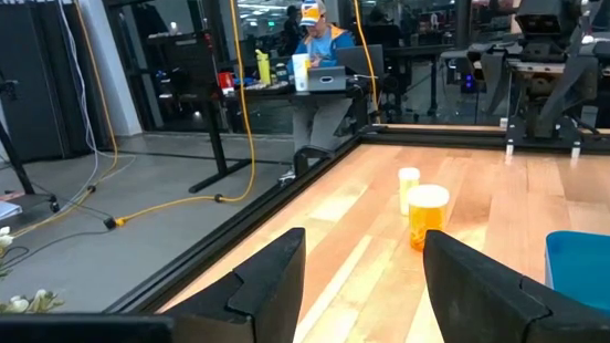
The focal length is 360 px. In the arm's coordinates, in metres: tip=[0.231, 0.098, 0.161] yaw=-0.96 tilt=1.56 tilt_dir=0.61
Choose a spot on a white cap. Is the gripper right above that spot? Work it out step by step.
White cap: at (428, 195)
Where the gripper would land: below the image
Error right in the image ≈ 0.085 m
Error up in the image ≈ 0.266 m
Image right, in the arm's axes = (cos(yaw), sin(yaw)) = (cos(-0.96), sin(-0.96)) = (0.574, -0.819)
Image up, in the arm's axes = (-sin(yaw), cos(yaw)) = (0.819, 0.574)
Move = error right × image right + error up × image up = 0.085 × (0.574, -0.819) + 0.266 × (0.819, 0.574) = (0.267, 0.083) m
Target = tip + move = (0.231, 0.098) + (0.267, 0.083) = (0.498, 0.181) m
Length of the move = √(0.267² + 0.083²) = 0.280 m
Lined up (within 0.02 m)? 0.280 ≥ 0.02, so no
